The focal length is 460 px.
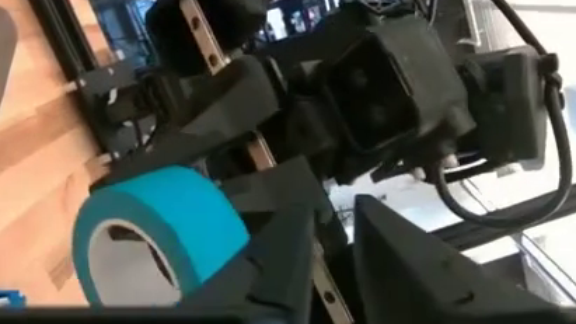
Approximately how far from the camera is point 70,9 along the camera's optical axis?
2.111ft

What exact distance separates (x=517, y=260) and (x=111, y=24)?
3.714 metres

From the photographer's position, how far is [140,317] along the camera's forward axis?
3.6cm

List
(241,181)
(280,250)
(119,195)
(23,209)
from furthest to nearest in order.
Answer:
(23,209) → (241,181) → (119,195) → (280,250)

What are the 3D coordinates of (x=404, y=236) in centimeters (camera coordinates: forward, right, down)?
(8.2, 2.1, 1.3)

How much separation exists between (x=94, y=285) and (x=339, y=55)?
133 millimetres

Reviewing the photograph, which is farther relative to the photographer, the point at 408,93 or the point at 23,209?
the point at 23,209

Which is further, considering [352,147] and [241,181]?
[352,147]

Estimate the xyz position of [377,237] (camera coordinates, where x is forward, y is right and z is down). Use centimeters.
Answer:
(8.4, 1.6, 1.4)

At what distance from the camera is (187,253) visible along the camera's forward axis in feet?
0.423

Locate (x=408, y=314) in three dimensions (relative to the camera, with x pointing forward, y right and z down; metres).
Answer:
(0.071, 0.019, 0.023)

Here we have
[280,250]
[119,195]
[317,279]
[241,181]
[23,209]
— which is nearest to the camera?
[280,250]

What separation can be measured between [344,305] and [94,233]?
0.111m

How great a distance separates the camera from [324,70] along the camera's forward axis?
208 mm

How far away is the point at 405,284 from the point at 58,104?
600 millimetres

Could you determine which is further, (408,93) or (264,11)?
(264,11)

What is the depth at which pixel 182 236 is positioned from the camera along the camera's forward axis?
13.1 cm

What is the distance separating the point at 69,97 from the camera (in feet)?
1.992

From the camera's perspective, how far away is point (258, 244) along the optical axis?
7.8 centimetres

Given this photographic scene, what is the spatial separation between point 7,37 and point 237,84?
0.304m

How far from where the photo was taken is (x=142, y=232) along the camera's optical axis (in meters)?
0.137

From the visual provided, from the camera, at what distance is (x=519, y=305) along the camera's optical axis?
0.057m

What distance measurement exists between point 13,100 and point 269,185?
431 millimetres
